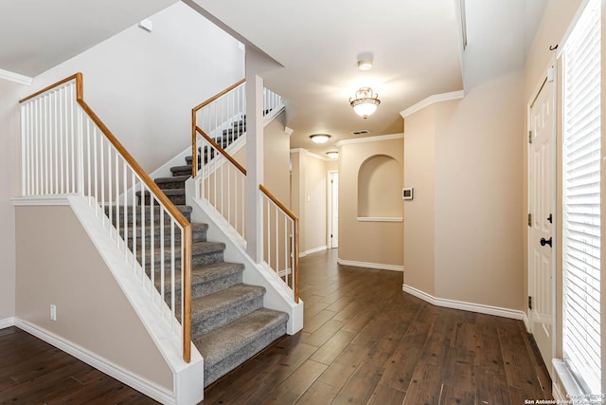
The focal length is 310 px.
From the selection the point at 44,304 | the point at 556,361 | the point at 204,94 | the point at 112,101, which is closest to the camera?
the point at 556,361

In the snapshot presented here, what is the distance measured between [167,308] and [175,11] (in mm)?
4790

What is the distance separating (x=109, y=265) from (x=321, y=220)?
5980mm

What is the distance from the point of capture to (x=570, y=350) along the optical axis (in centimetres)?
178

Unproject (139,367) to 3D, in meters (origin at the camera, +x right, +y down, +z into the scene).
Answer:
(-1.09, 1.09, 2.03)

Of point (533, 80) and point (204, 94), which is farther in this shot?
point (204, 94)

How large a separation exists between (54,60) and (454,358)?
428 centimetres

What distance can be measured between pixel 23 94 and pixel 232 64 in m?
3.64

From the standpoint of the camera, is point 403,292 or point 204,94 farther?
point 204,94

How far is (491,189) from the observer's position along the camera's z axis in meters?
3.41

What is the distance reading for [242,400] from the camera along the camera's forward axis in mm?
1936

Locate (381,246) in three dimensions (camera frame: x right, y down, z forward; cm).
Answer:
(147, 82, 575)

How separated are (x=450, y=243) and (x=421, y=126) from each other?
4.95 feet

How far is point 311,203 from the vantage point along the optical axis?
7328 millimetres

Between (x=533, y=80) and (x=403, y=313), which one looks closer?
(x=533, y=80)

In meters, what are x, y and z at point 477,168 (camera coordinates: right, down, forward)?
(1.99, -0.39, 3.48)

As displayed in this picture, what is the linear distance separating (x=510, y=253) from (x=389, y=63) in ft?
7.90

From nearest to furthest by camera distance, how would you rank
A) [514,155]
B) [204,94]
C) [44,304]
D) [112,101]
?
[44,304]
[514,155]
[112,101]
[204,94]

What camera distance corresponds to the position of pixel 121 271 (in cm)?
214

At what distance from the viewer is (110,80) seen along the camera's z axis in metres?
3.90

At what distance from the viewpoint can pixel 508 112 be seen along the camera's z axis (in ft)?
10.9

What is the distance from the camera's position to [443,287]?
3678 mm

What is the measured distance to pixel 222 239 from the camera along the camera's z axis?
3.30 metres
